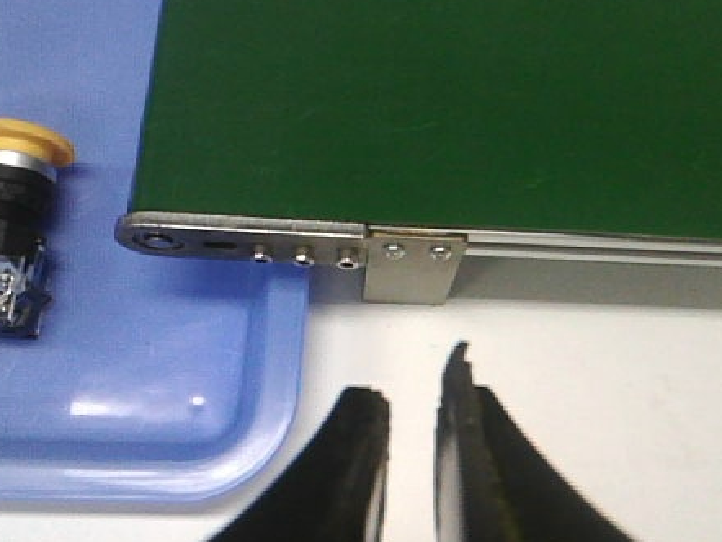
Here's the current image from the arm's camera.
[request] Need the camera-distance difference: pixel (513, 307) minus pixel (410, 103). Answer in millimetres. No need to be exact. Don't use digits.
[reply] forty-five millimetres
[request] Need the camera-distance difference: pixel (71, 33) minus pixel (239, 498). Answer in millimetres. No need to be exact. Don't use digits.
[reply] sixty-nine millimetres
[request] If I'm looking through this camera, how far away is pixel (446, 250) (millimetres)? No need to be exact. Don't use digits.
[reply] two hundred sixty-nine millimetres
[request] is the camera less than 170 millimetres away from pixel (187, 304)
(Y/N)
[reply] N
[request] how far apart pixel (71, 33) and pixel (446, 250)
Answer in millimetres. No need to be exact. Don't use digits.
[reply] two hundred seven millimetres
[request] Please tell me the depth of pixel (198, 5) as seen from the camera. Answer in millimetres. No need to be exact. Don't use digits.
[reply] two hundred ninety-two millimetres
